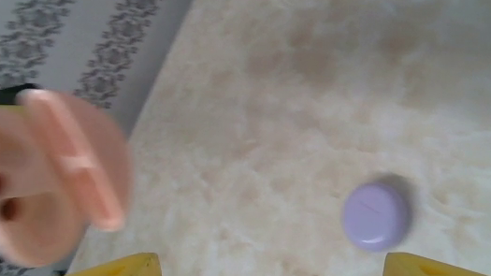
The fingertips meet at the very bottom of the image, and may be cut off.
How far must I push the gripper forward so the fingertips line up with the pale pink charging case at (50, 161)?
2.6 centimeters

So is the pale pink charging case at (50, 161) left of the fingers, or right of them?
left

